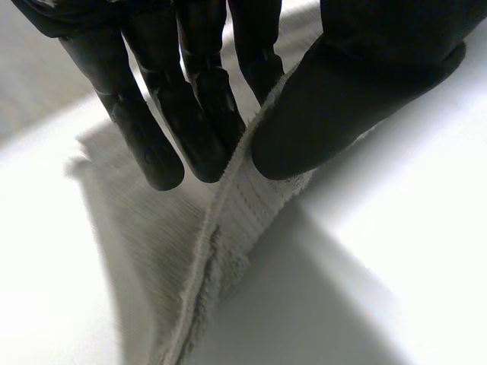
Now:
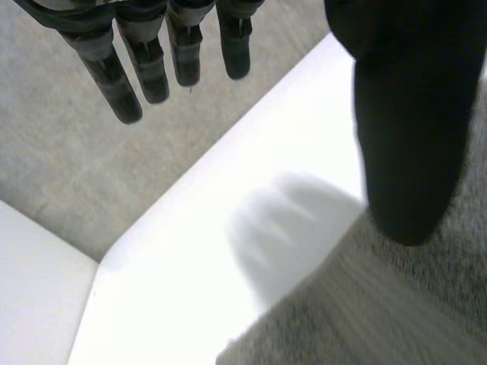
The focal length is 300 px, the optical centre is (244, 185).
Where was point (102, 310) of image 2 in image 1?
out of view
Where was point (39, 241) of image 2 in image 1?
out of view
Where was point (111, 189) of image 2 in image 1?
[9, 90]
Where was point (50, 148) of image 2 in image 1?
out of view
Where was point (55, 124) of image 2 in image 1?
out of view
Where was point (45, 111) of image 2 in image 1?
out of view
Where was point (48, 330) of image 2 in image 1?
out of view
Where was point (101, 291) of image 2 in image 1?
out of view
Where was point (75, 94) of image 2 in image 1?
out of view
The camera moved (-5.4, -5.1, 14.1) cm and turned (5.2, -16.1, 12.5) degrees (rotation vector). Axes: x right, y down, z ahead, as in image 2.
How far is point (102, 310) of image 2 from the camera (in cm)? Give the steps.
Match in image 1: out of view, so can't triangulate
Estimated depth ≈ 39.2 cm
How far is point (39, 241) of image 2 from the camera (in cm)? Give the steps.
Match in image 1: out of view, so can't triangulate
Estimated depth ≈ 49.0 cm
